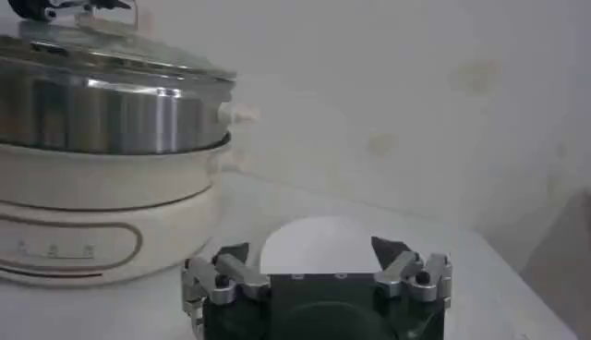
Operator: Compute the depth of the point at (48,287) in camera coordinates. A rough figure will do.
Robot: Looks like 30 cm.
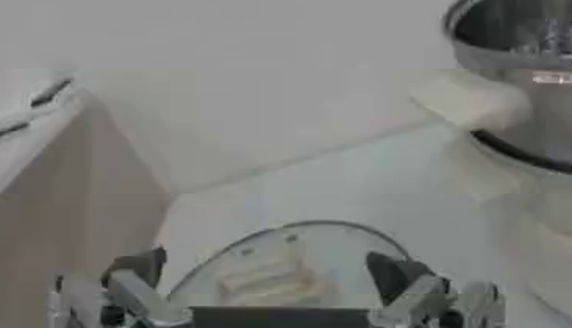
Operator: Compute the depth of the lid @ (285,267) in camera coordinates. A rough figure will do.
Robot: Looks like 52 cm.
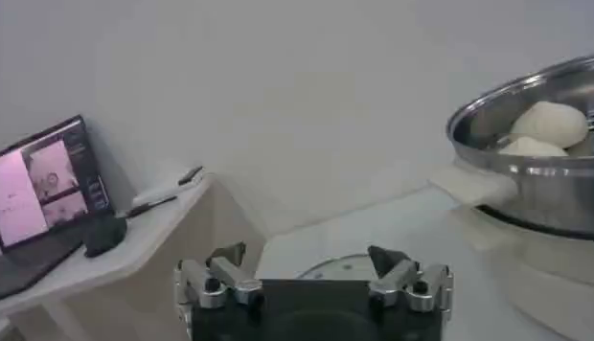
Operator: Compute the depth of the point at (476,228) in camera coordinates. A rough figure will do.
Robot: Looks like 34 cm.
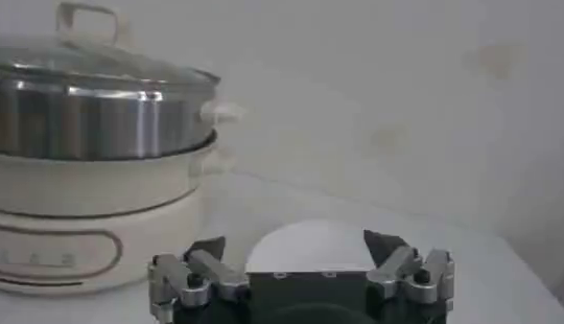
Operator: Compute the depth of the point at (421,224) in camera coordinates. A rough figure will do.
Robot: Looks like 65 cm.
